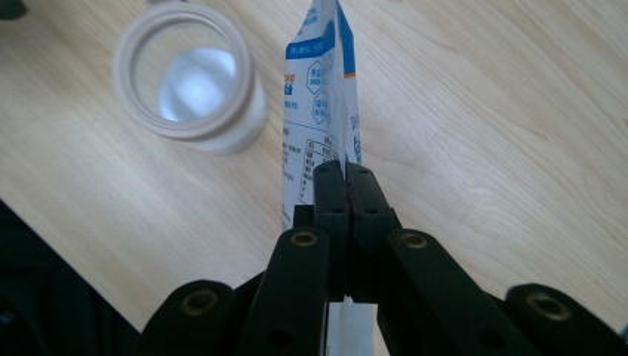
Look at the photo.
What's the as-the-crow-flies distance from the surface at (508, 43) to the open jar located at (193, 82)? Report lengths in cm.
27.1 cm

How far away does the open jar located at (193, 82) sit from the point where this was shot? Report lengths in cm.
23.3 cm

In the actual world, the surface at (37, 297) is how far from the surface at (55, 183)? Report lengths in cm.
11.8 cm

